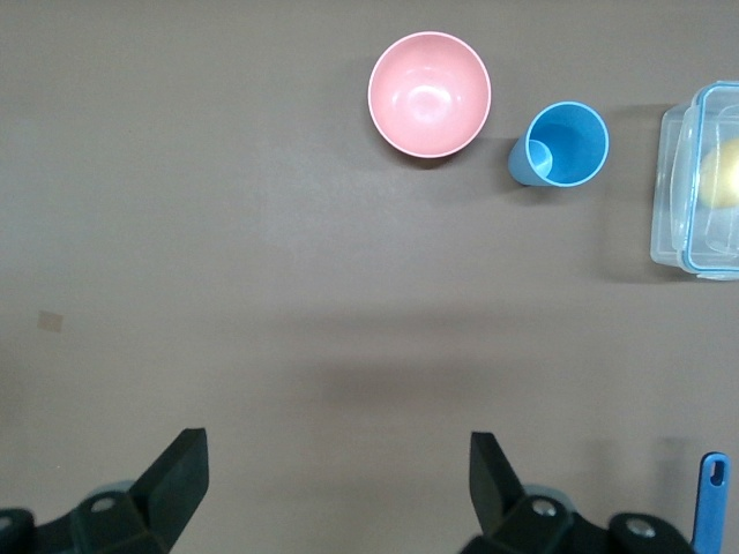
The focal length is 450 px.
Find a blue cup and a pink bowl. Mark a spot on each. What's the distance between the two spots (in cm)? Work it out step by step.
Blue cup: pixel (562, 147), depth ~ 50.9 cm
Pink bowl: pixel (430, 95), depth ~ 52.4 cm
Offset across the image ~ 16.4 cm
Depth offset = 52.4 - 50.9 = 1.5 cm
Straight-line distance = sqrt(offset across the image**2 + depth offset**2) = sqrt(16.4**2 + 1.5**2) = 16.5 cm
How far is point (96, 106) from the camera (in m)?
0.54
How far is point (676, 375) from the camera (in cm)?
56.6
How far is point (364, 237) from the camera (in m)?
0.55
